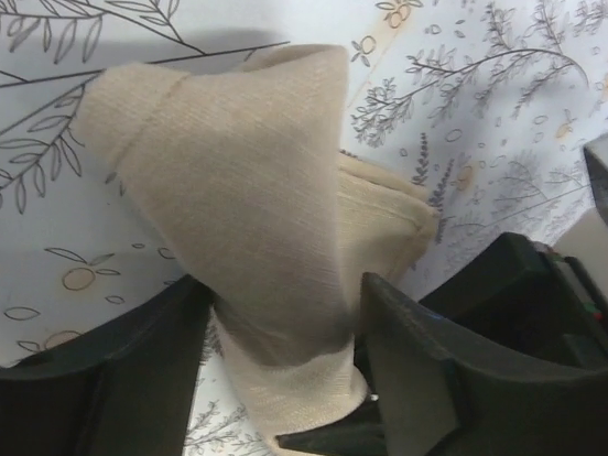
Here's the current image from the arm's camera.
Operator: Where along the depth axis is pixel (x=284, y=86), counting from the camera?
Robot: 0.105 metres, roughly.
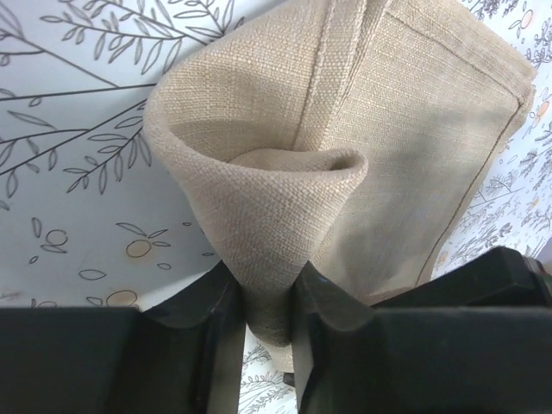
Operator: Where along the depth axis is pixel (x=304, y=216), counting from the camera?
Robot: 0.093 metres, roughly.
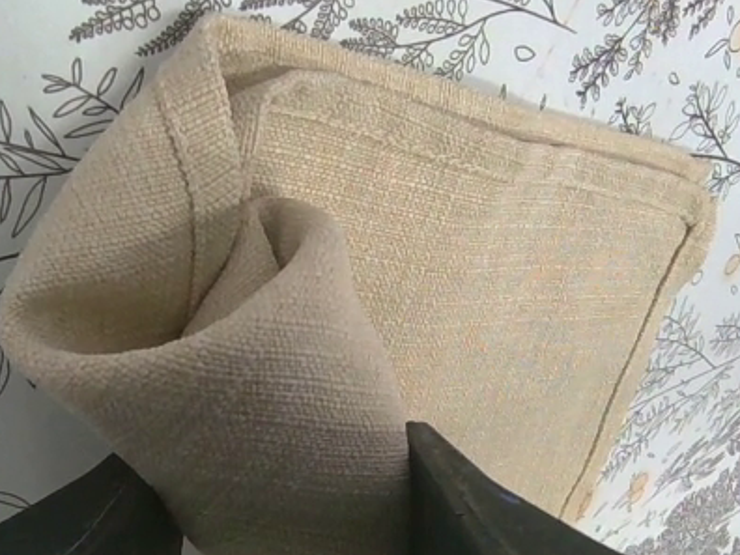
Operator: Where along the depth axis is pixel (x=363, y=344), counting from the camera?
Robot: 0.118 metres, roughly.
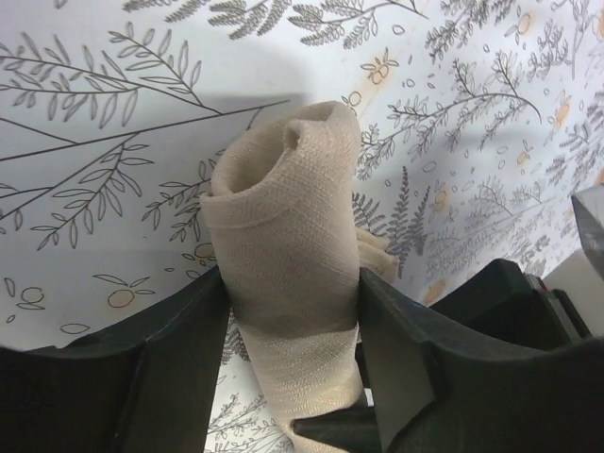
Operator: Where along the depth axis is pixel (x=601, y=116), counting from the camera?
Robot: 0.281 metres, roughly.
